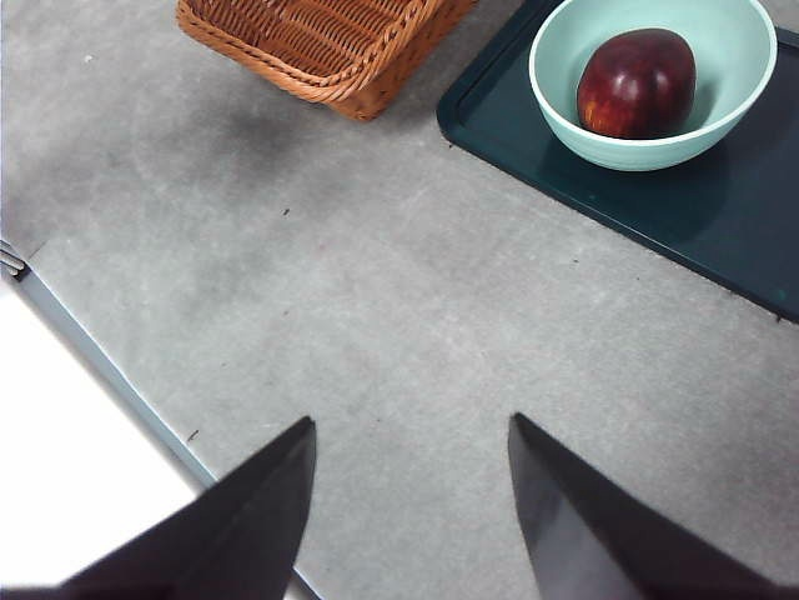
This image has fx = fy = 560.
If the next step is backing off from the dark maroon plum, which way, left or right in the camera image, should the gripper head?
Left.
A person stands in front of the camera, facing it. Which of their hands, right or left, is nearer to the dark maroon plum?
Left.
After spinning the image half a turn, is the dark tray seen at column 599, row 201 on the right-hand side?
No.
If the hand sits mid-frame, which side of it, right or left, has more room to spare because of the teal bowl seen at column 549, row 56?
Left.
